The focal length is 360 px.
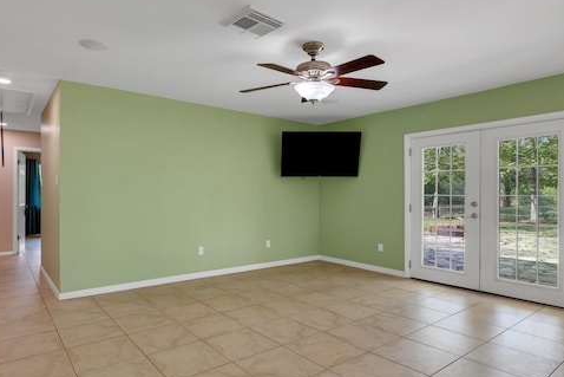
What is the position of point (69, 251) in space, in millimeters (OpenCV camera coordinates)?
(-2403, 704, 3890)

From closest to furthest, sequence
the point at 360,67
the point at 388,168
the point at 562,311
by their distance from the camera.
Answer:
1. the point at 360,67
2. the point at 562,311
3. the point at 388,168

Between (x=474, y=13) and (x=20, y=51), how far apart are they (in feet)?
12.1

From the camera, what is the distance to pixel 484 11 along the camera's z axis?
2696mm

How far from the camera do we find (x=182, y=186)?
487cm

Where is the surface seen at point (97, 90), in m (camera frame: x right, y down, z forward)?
(-2.18, -1.15, 4.15)

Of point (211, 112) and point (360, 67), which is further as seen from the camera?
point (211, 112)

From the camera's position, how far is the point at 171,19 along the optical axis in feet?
8.64

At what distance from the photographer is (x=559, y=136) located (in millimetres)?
4149

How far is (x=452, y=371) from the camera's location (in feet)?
8.45

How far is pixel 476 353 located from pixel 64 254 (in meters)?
4.06

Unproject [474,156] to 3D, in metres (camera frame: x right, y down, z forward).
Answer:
(2.37, -0.39, 4.75)

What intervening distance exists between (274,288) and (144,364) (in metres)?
2.31

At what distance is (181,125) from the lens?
4863 mm

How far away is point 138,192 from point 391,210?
3613 mm

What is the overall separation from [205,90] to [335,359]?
329 centimetres

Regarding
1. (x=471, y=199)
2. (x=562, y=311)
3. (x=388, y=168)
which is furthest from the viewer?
(x=388, y=168)

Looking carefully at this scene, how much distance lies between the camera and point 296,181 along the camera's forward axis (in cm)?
635

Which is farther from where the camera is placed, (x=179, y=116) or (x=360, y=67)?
(x=179, y=116)

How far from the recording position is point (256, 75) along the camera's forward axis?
12.8 ft

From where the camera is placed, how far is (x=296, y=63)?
3.60 meters

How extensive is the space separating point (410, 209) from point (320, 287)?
1787mm

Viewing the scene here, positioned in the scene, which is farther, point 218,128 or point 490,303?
point 218,128
